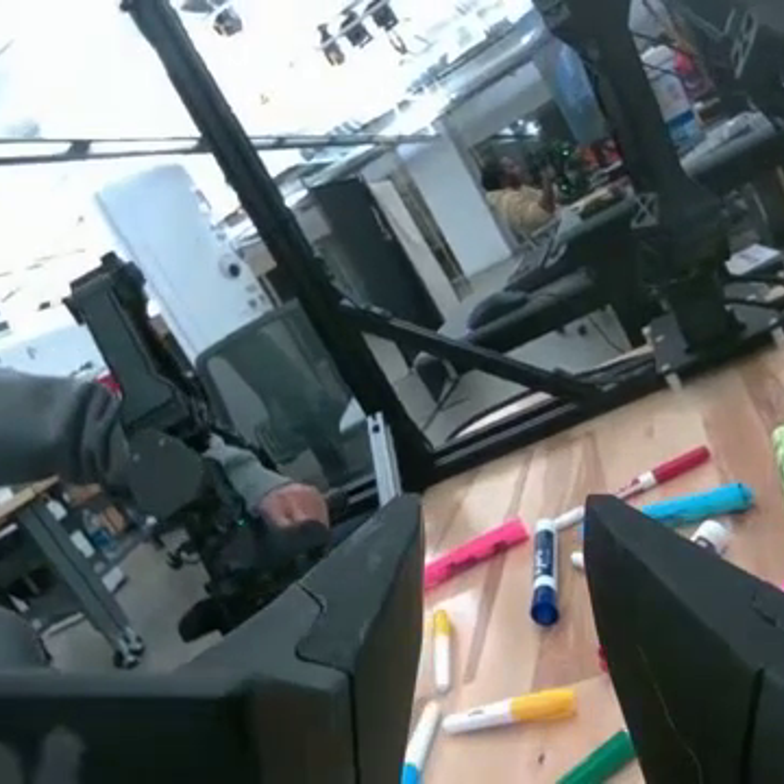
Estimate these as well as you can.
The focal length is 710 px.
(1) Tell me if the blue marker at (697, 508) is further right than the fingers. (Y/N)
Solution: Y.
(2) How far back from the lens is the blue marker at (697, 508)? [cm]
Solution: Approx. 47.0cm.
